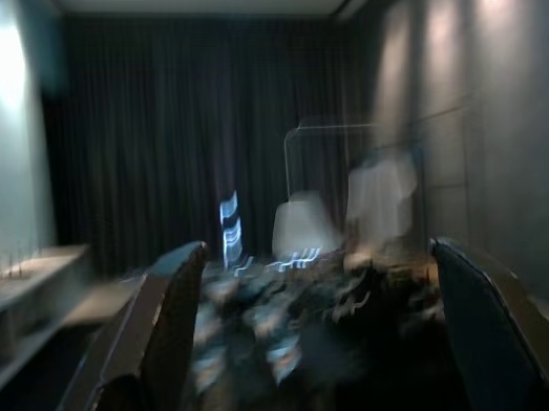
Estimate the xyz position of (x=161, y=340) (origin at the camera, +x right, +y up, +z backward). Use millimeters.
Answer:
(-20, -24, -76)

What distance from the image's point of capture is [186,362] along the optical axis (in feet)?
0.296

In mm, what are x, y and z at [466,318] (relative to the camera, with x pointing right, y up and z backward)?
(40, -23, -88)

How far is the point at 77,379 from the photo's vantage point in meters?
0.068

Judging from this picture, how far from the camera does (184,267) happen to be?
0.296 ft

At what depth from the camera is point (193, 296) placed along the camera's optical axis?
0.309 feet

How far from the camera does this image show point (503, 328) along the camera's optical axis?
75 mm

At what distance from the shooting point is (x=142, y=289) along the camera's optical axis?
3.25 inches

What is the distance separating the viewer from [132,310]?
3.04 inches

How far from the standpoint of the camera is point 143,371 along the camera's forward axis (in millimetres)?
69

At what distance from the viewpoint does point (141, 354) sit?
7.0 centimetres
